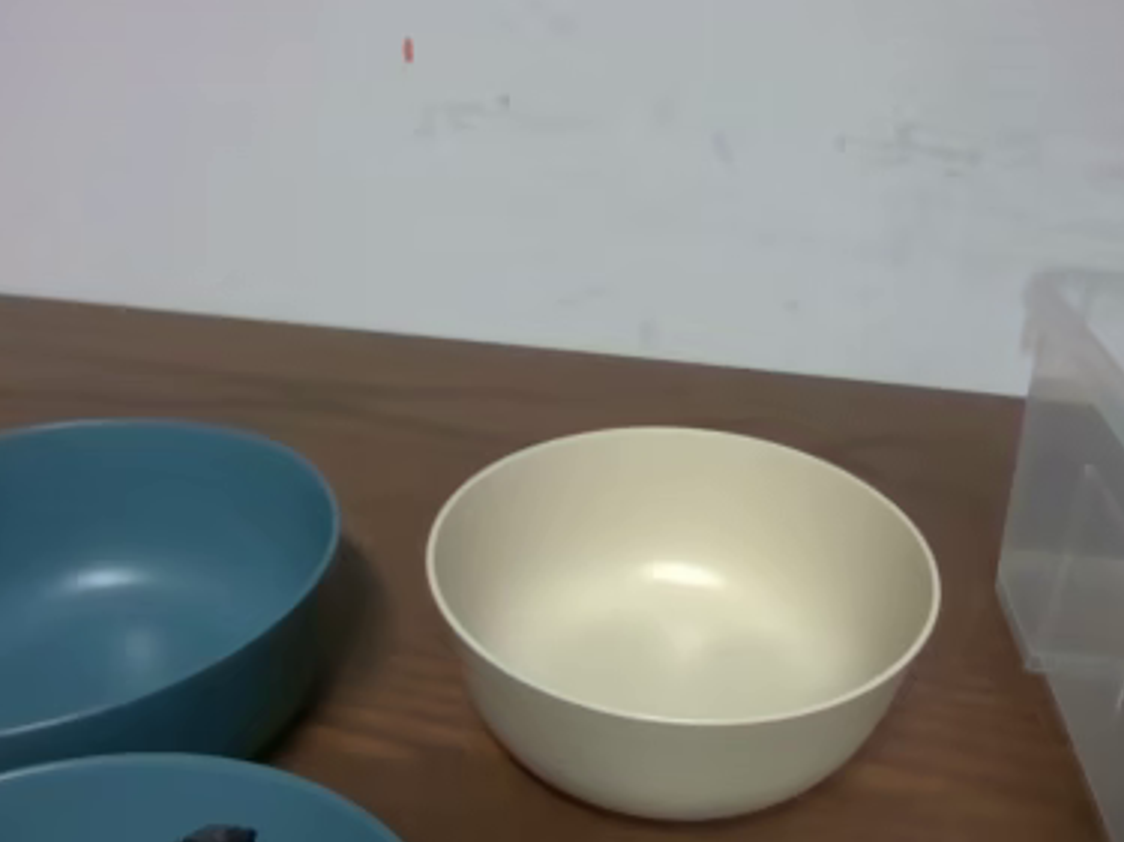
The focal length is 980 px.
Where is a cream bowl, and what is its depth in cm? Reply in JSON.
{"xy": [684, 585], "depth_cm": 39.9}
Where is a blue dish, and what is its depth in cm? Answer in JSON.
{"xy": [31, 600], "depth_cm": 35.7}
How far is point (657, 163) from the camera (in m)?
0.558
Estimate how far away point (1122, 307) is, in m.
0.382
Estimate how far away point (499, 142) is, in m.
0.559
